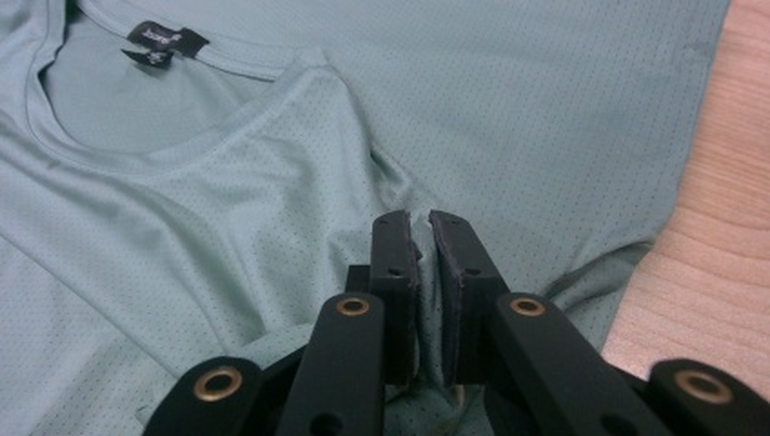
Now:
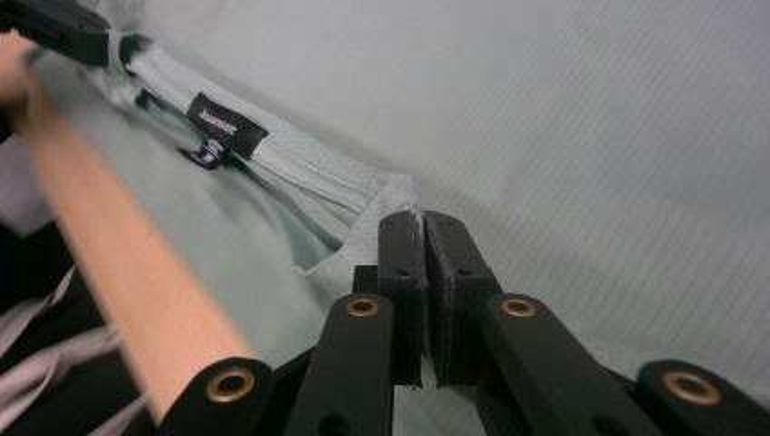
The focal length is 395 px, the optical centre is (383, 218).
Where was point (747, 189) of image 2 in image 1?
hidden
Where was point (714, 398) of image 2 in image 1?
on the gripper
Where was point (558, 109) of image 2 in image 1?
[244, 198]
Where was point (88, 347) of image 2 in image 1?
out of view
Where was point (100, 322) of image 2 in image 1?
out of view
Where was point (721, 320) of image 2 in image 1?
hidden
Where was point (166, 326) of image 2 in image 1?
out of view
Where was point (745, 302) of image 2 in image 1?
hidden
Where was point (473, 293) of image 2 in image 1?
on the gripper
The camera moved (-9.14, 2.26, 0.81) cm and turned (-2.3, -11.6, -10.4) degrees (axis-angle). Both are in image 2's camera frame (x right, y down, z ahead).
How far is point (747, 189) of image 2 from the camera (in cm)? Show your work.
Match in image 1: hidden, so can't triangulate
Depth ≈ 12.7 cm
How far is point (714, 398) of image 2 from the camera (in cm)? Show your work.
Match in image 1: it moves with the camera, so can't triangulate
Depth ≈ 5.4 cm
